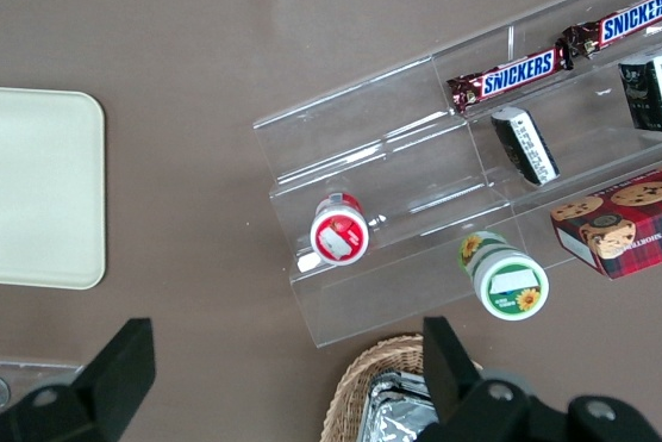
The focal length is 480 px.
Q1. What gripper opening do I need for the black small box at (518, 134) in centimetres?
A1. 3.6 cm.

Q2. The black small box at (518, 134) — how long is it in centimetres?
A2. 8.0 cm.

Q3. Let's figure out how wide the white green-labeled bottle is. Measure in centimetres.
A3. 4.6 cm.

